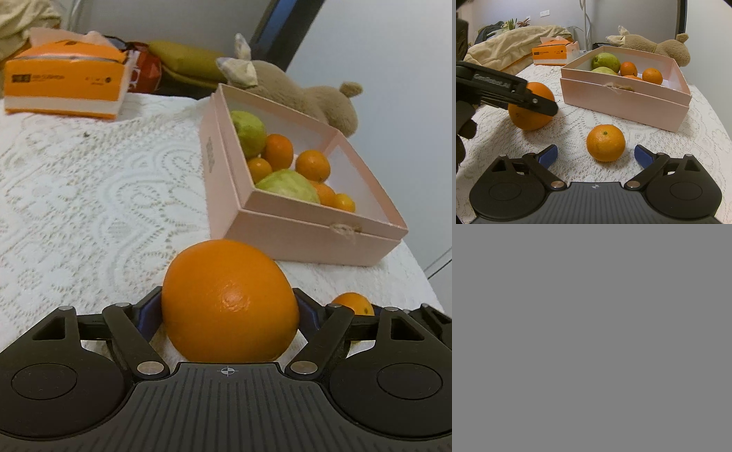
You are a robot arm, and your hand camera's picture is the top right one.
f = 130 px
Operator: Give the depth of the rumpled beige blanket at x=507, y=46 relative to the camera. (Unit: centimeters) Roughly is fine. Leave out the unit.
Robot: 34
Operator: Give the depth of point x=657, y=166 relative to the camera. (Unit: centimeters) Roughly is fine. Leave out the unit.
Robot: 7
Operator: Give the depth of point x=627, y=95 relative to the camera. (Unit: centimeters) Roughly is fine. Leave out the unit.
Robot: 17
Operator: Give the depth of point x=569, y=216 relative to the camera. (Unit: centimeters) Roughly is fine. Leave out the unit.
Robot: 3
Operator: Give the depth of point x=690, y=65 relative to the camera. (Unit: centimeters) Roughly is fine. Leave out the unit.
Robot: 59
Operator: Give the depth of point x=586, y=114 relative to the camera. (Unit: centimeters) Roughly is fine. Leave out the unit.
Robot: 21
